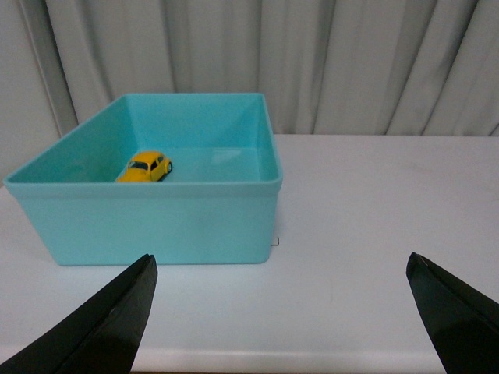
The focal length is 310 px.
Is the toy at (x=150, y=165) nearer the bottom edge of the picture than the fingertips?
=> no
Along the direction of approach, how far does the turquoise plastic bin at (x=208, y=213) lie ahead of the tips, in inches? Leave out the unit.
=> 6.4
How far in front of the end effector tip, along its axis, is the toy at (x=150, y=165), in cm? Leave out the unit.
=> 34.6
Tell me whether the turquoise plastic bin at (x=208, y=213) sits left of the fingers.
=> yes
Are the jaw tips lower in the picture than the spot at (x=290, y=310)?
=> no
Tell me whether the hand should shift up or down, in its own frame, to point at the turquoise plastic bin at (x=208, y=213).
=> down
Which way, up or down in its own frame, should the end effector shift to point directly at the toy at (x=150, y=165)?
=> down
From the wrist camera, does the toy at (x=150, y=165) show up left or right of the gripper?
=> left
